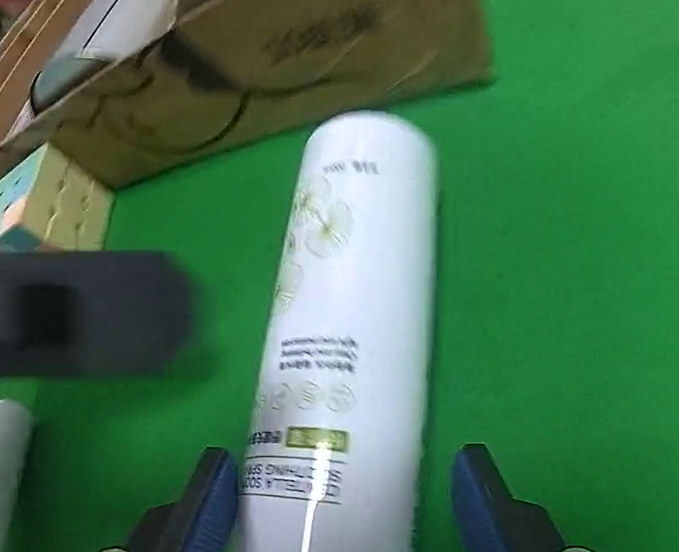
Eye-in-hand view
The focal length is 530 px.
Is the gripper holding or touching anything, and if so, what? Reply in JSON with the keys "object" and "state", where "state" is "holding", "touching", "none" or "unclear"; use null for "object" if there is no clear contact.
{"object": null, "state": "unclear"}
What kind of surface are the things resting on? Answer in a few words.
A plain green surface
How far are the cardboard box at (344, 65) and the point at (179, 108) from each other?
8.2 cm
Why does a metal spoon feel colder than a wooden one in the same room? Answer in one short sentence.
Metal conducts heat away from your hand faster than wood does.
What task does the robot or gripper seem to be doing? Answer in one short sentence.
It seems to be lining up to pick up a white spray bottle.
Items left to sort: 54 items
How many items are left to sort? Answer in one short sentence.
There are 54 items left to sort.
